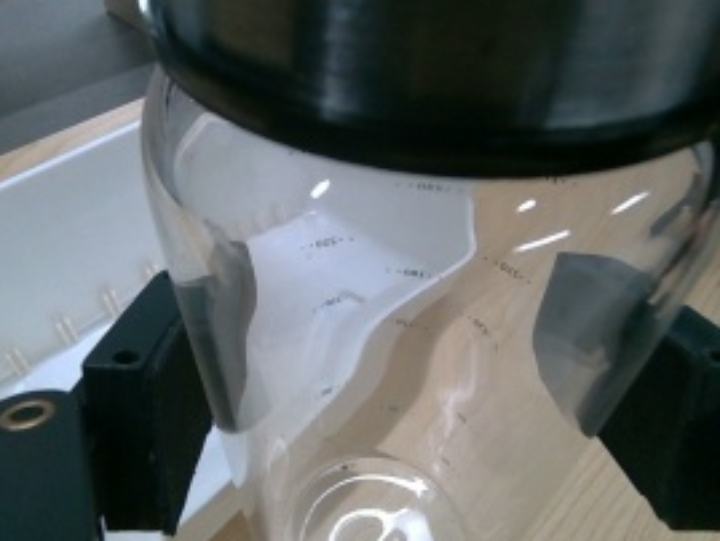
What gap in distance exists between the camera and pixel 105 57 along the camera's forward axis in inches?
67.34

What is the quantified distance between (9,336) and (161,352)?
0.22 m

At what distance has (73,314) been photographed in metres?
0.27

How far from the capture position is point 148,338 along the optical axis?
75mm

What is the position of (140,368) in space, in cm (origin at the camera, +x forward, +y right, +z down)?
(6.9, -2.7, 1.2)

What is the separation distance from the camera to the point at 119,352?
0.237ft

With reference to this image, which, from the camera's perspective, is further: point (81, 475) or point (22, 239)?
point (22, 239)

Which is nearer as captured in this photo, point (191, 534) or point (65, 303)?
point (191, 534)

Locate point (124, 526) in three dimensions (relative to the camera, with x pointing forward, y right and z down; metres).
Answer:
(0.075, -0.031, 0.034)

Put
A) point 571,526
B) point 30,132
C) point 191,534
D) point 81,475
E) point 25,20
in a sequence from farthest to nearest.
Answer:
point 25,20
point 30,132
point 571,526
point 191,534
point 81,475

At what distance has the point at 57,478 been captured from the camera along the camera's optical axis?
54 millimetres

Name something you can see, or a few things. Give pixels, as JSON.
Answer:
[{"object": "glass jug", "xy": [392, 250]}]

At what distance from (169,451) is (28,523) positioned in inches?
1.03

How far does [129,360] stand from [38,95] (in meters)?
1.77

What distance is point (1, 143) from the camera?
139.1 centimetres

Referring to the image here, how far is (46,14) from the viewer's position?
1.88 meters

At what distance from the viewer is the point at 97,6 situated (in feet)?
6.39
